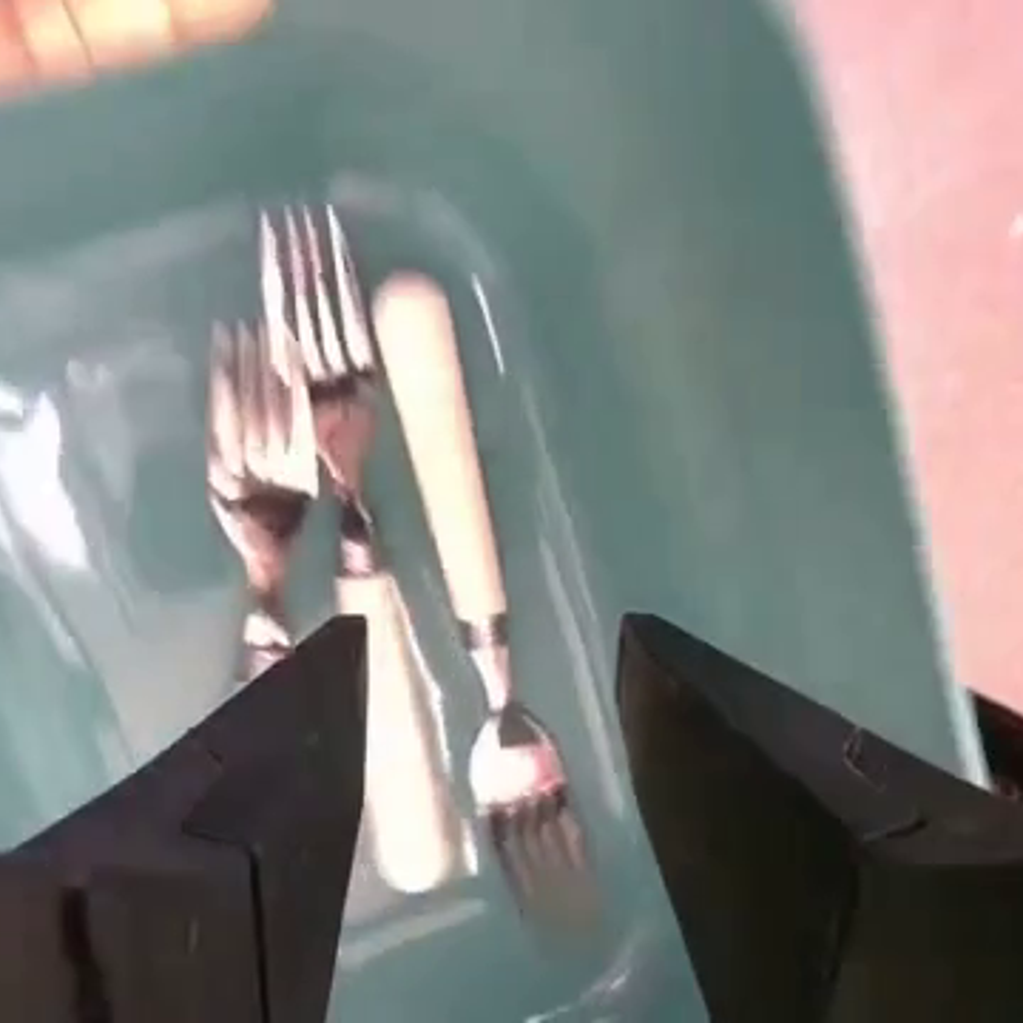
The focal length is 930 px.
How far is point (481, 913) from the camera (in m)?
0.247
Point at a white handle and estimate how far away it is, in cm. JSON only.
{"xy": [416, 336], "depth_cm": 22.8}
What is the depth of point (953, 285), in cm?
25.2
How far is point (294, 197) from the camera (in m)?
0.230
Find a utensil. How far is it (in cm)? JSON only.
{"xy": [518, 782], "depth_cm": 24.5}
